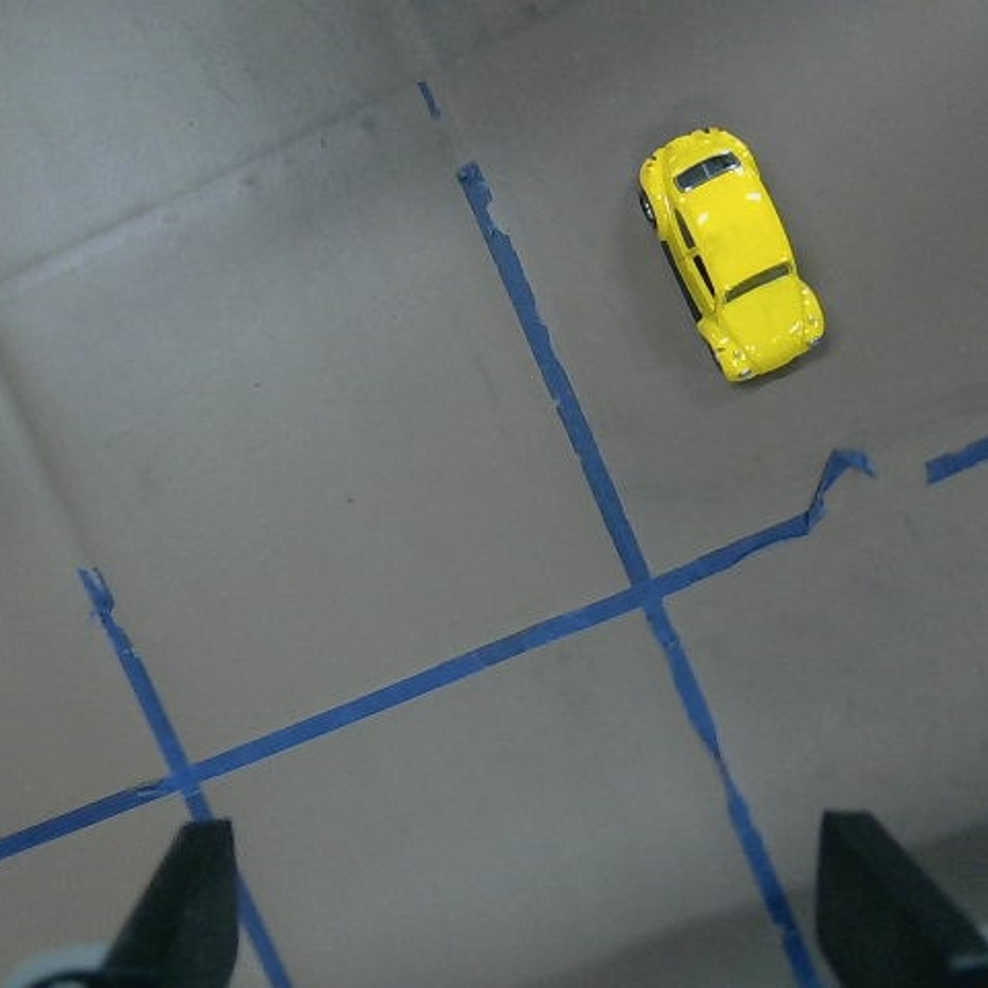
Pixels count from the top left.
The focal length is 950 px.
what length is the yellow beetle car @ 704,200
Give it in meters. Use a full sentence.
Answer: At full length, the yellow beetle car @ 704,200 measures close to 0.100 metres.
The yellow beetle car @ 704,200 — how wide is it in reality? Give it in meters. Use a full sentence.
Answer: The span of the yellow beetle car @ 704,200 from edge to edge is 0.044 metres.
